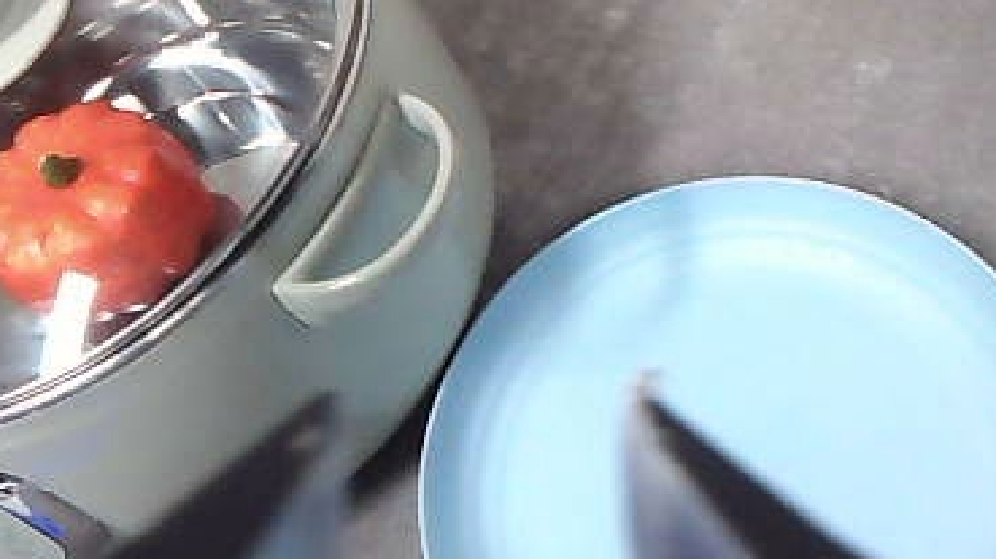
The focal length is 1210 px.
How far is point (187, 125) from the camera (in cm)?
51.3
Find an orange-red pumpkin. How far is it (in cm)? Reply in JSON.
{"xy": [95, 201], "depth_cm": 40.4}
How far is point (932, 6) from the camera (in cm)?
46.1
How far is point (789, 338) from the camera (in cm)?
40.9
